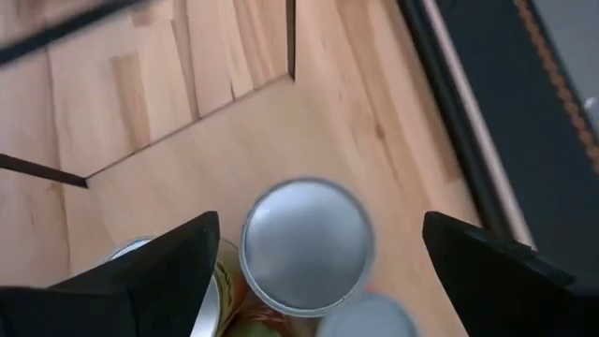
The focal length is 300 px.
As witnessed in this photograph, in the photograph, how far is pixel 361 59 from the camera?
1.095 feet

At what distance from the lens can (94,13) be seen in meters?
0.34

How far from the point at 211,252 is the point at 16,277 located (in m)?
0.31

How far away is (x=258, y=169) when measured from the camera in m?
0.26

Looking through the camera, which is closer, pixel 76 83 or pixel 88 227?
pixel 88 227

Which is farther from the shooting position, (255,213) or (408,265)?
(408,265)

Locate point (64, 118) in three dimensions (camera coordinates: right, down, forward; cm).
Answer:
(-24.6, -5.5, 31.7)

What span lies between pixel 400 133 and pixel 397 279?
0.14 m

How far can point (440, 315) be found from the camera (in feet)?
0.91

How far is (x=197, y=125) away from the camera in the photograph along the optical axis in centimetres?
27.0

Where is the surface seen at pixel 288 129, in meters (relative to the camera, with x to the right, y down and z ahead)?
(-0.008, -0.036, 0.269)

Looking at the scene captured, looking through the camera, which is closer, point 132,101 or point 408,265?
point 408,265

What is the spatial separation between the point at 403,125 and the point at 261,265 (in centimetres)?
22.9

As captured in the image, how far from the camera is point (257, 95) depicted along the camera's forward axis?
27.7cm

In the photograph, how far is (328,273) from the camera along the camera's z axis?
153 mm

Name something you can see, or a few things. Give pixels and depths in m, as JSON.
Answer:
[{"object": "silver-topped can", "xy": [307, 245], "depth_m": 0.157}]

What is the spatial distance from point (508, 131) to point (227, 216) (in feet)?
0.96

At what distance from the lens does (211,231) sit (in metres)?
0.10
